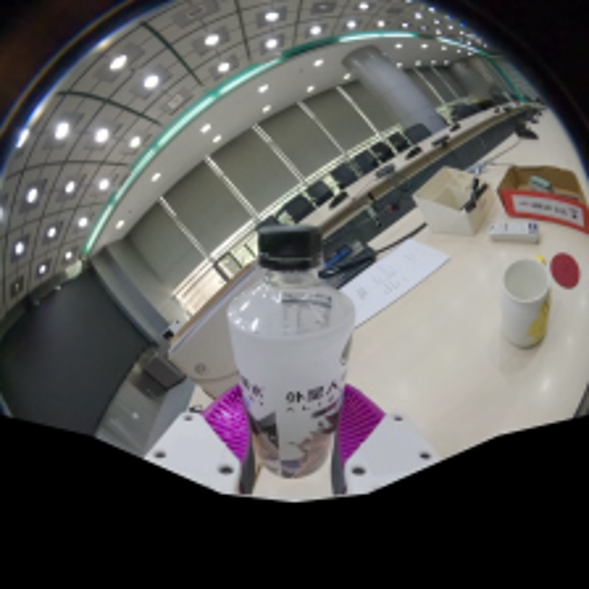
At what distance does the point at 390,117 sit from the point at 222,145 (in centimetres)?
472.5

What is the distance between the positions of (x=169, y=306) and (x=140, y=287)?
80.7 centimetres

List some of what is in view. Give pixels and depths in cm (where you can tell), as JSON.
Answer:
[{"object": "white paper cup", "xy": [529, 303]}, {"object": "light table", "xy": [448, 329], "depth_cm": 30.6}, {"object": "dark chair", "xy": [164, 369], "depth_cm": 323.4}, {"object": "clear plastic water bottle", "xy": [290, 356]}]

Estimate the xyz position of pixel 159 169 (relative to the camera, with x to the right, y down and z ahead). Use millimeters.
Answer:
(-2373, -2144, 3008)

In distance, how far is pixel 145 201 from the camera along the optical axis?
3705mm

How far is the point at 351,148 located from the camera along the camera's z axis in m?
4.828

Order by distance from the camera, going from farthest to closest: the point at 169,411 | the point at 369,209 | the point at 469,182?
the point at 169,411
the point at 369,209
the point at 469,182

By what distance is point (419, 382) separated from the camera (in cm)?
27.8

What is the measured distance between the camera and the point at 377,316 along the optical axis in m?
0.461

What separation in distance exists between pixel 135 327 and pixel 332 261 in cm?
440.9

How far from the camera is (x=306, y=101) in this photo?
4.267m

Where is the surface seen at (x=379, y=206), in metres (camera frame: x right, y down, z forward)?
(0.739, -0.764, 1.826)

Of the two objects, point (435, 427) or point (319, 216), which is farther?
point (319, 216)

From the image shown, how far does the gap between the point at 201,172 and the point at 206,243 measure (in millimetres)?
1678

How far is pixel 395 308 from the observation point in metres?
0.439

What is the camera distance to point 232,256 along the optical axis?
4.865 meters

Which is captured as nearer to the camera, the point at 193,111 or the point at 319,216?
the point at 319,216

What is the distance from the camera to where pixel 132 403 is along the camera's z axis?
2626 mm
